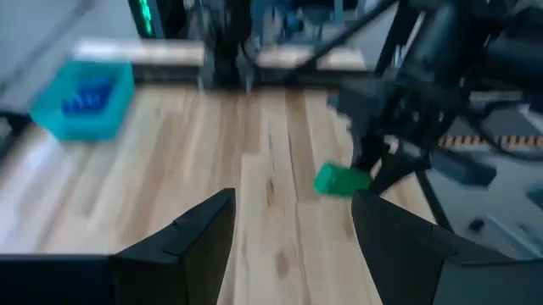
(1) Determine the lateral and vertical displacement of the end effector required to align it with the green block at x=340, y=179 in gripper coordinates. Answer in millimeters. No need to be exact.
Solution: right by 63 and down by 72
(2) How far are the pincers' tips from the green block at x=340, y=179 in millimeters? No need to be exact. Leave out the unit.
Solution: 201
